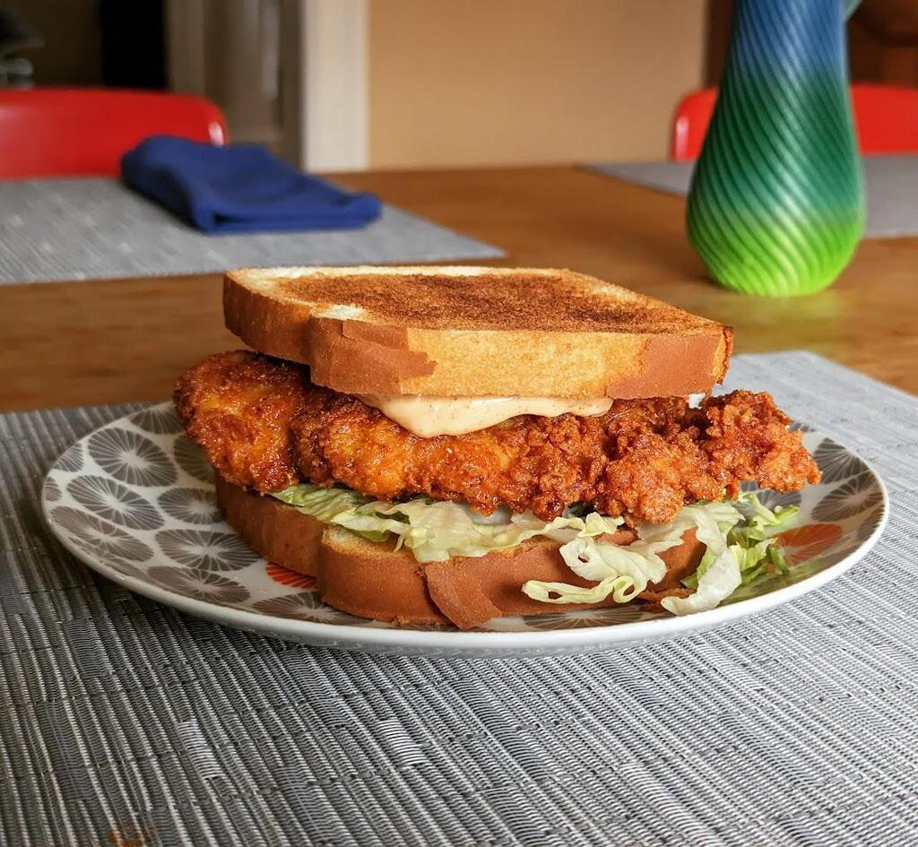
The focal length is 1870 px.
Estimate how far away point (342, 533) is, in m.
0.458
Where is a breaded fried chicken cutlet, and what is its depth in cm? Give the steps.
Location: (487, 443)
Opposite edges: (175, 396), (817, 479)
Span in pixels = √((817 − 175)² + (479 − 396)²) = 647 px
Physical span ≈ 16.2 cm
Distance from the camera = focal length × physical span / span in pixels = 1870 × 16.2 / 647 = 46.8 cm
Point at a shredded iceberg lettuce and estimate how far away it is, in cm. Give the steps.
Location: (577, 542)
Opposite edges: (272, 495), (783, 561)
Span in pixels = √((783 − 272)² + (561 − 495)²) = 515 px
Physical span ≈ 12.5 cm
Distance from the camera = focal length × physical span / span in pixels = 1870 × 12.5 / 515 = 45.4 cm
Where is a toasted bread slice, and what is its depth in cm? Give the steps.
Location: (476, 333)
Opposite edges: (227, 311), (730, 351)
Span in pixels = √((730 − 227)² + (351 − 311)²) = 505 px
Physical span ≈ 13.0 cm
Distance from the camera = focal length × physical span / span in pixels = 1870 × 13.0 / 505 = 48.1 cm
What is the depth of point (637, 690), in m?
0.431
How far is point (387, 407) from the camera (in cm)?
47.3
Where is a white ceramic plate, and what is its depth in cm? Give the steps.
Location: (229, 583)
Opposite edges: (55, 531), (845, 570)
Span in pixels = √((845 − 55)² + (570 − 531)²) = 791 px
Physical span ≈ 20.1 cm
Distance from the camera = focal length × physical span / span in pixels = 1870 × 20.1 / 791 = 47.5 cm
